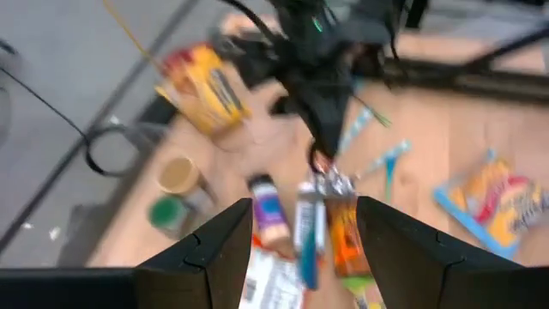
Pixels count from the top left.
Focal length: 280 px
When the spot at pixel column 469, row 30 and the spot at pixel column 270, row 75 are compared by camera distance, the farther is the spot at pixel column 469, row 30.
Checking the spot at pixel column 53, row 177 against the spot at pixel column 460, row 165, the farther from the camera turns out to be the spot at pixel column 53, row 177.
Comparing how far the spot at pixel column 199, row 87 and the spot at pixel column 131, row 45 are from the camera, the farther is the spot at pixel column 131, row 45.
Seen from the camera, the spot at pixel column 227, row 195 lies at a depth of 486 mm.
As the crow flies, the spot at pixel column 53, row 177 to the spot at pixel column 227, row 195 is 1600 mm.
